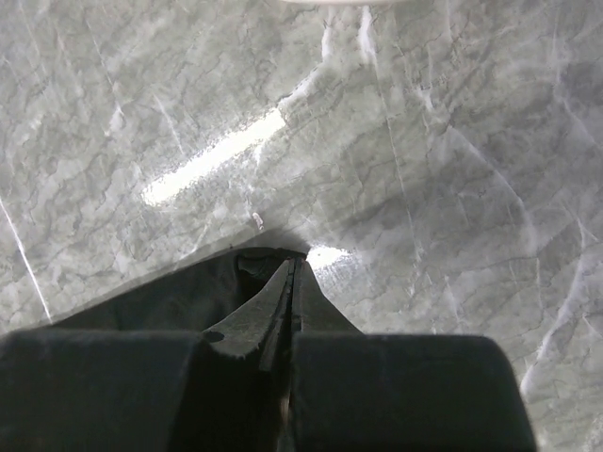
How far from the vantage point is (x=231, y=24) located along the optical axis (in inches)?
5.97

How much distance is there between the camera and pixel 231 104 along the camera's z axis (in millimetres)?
163

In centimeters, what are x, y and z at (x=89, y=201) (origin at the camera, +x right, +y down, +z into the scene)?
(-11.8, -1.2, 19.7)

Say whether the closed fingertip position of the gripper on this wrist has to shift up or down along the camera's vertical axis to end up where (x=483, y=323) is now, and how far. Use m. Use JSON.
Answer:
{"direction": "down", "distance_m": 0.028}

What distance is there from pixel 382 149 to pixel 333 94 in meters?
0.03

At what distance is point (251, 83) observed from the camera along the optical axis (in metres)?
0.16

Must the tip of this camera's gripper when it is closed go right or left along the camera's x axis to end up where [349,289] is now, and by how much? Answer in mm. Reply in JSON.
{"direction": "right", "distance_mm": 25}

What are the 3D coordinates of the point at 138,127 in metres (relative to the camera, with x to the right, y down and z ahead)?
(-0.081, -0.046, 0.176)

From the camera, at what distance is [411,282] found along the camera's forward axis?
0.17m

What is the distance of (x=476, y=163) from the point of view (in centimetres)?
14.9

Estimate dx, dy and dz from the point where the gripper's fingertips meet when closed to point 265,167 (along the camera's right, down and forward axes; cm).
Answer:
(-1.5, -4.4, 2.0)

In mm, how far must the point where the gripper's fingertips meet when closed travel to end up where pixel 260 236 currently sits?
39

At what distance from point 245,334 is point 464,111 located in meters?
0.12

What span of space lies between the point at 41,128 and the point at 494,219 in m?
0.22

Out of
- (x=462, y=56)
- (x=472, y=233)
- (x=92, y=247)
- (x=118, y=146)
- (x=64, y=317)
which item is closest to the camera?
(x=462, y=56)

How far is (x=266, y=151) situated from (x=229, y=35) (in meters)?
0.05

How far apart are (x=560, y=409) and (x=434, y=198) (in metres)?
0.12

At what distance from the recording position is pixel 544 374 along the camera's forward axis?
173 millimetres

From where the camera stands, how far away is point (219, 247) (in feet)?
0.62

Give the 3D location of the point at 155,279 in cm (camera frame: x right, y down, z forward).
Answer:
(-8.5, 3.1, 20.5)

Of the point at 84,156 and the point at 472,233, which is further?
the point at 84,156

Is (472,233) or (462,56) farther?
(472,233)

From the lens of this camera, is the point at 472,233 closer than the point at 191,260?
Yes

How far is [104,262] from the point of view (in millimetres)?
209

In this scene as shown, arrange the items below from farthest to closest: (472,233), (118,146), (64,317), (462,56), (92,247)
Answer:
(64,317), (92,247), (118,146), (472,233), (462,56)

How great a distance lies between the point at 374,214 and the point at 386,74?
5.8 cm

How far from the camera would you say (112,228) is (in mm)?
199
